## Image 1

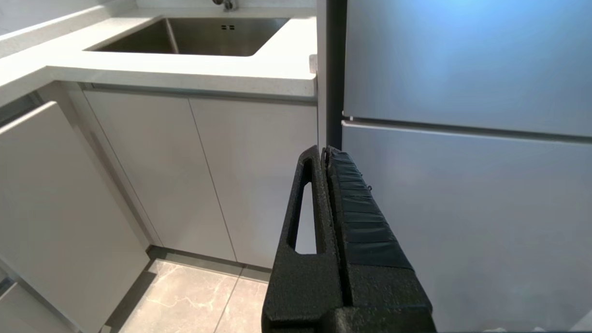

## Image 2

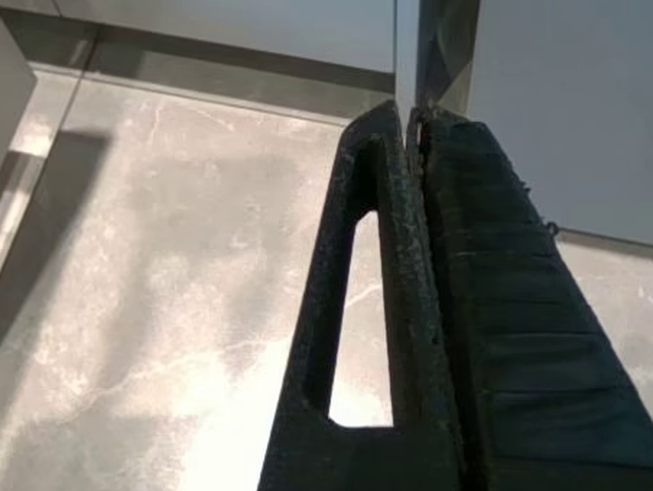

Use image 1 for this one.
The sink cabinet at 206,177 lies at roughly ninety-two centimetres from the camera.
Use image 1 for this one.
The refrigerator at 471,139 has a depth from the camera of fifty-five centimetres.
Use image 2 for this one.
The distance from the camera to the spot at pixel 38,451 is eighty-one centimetres.
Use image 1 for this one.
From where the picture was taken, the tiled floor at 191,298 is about one hundred seventeen centimetres away.
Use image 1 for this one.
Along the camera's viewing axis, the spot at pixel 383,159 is sixty-two centimetres out.
